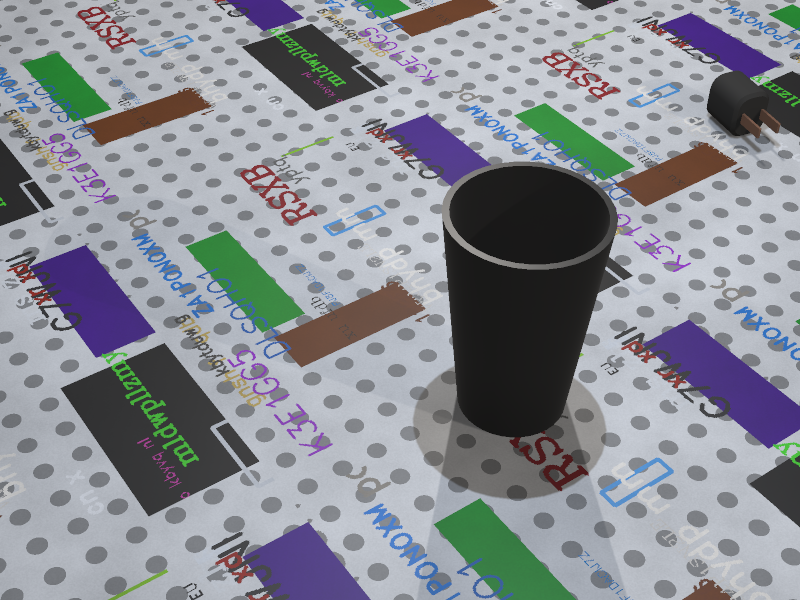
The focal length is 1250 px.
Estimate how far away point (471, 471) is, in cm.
52.5
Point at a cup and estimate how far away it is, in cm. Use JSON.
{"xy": [520, 304], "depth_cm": 47.8}
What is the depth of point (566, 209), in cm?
51.7
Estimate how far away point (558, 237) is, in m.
0.526
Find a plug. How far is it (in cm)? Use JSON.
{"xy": [740, 105], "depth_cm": 69.6}
